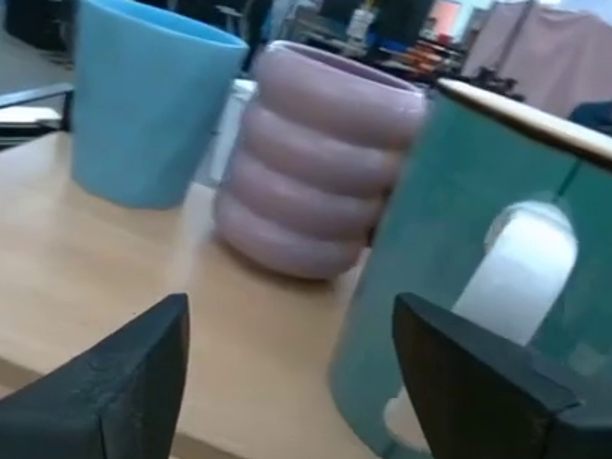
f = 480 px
> How far from the camera would you say the blue mug at 152,99 is in mm? Leave out the unit.
231
> Need to know the nearer one: point 456,330 or point 292,288.
point 456,330
> Depth to point 186,29, please. [mm] Leave out the unit.
284
